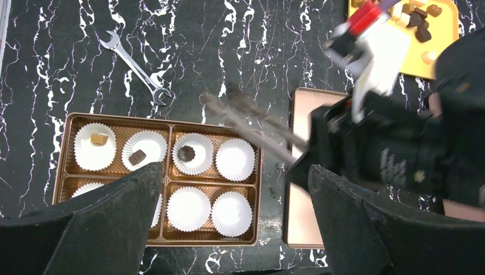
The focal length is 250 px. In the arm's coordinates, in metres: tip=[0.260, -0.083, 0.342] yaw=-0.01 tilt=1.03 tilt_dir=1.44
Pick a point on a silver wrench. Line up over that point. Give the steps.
Silver wrench: pixel (113, 46)
Spot straight below the gripper: (200, 173)
Gap right in the image ~ -0.167 m
Gap up in the image ~ 0.233 m
Image right, in the arm's axes = (cos(yaw), sin(yaw)) = (cos(-0.01), sin(-0.01)) = (1.000, -0.010)
Image up, in the arm's axes = (-sin(yaw), cos(yaw)) = (0.010, 1.000)
Move = gap right * image right + gap up * image up = -0.167 * (1.000, -0.010) + 0.233 * (0.010, 1.000) = (-0.165, 0.235) m
New position = tip + move = (0.260, -0.083) + (-0.165, 0.235) = (0.095, 0.152) m
Length of the move = sqrt((-0.165)**2 + 0.235**2) = 0.287 m
Already lined up (within 0.02 m)? 0.287 >= 0.02, so no
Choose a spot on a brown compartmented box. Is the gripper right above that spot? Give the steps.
Brown compartmented box: pixel (75, 177)
Spot straight below the gripper: (200, 173)
Gap right in the image ~ -0.201 m
Gap up in the image ~ -0.008 m
Image right, in the arm's axes = (cos(yaw), sin(yaw)) = (cos(-0.01), sin(-0.01)) = (1.000, -0.010)
Image up, in the arm's axes = (-sin(yaw), cos(yaw)) = (0.010, 1.000)
Move = gap right * image right + gap up * image up = -0.201 * (1.000, -0.010) + (-0.008) * (0.010, 1.000) = (-0.201, -0.006) m
New position = tip + move = (0.260, -0.083) + (-0.201, -0.006) = (0.059, -0.089) m
Length of the move = sqrt((-0.201)**2 + (-0.006)**2) = 0.201 m
Lined up (within 0.02 m)? 0.201 >= 0.02, so no
